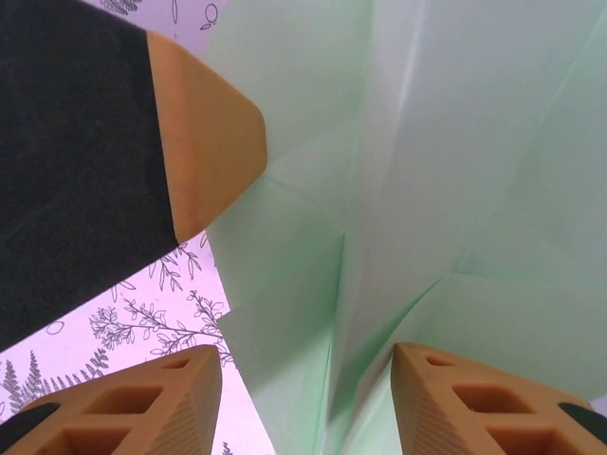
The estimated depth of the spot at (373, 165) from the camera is 10 cm.
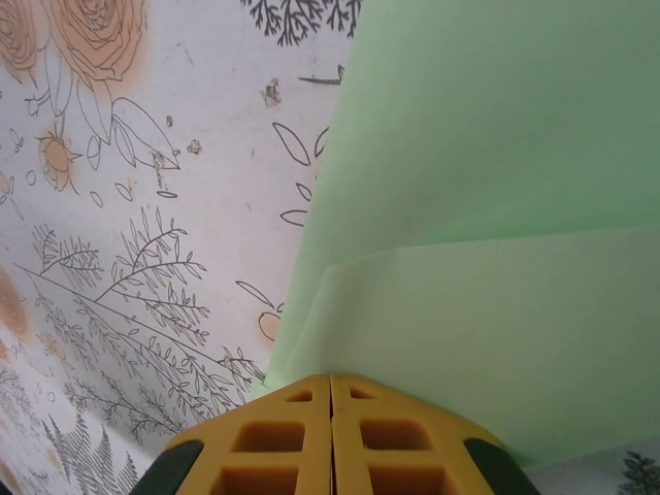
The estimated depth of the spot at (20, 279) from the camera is 18 cm.
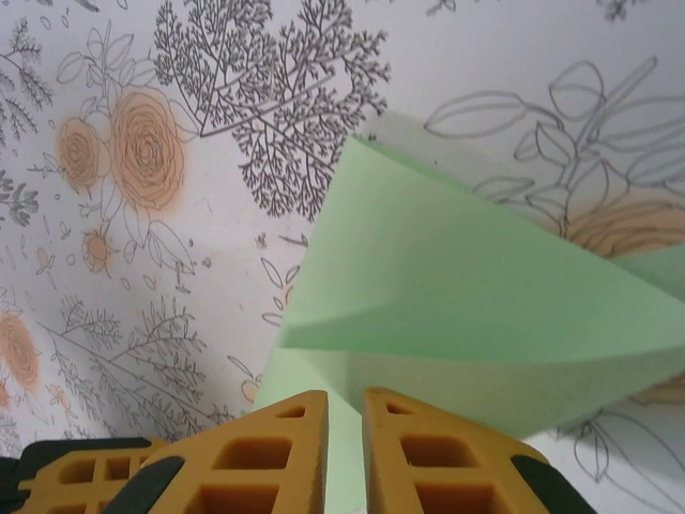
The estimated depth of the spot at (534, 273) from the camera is 9 cm.
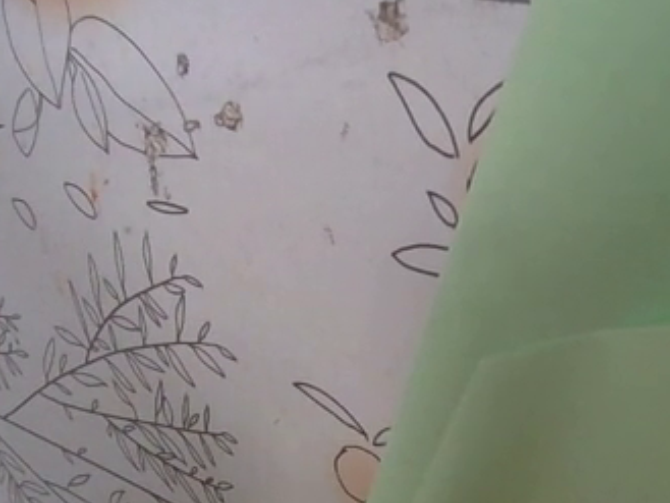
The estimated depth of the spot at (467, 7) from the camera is 7 cm.
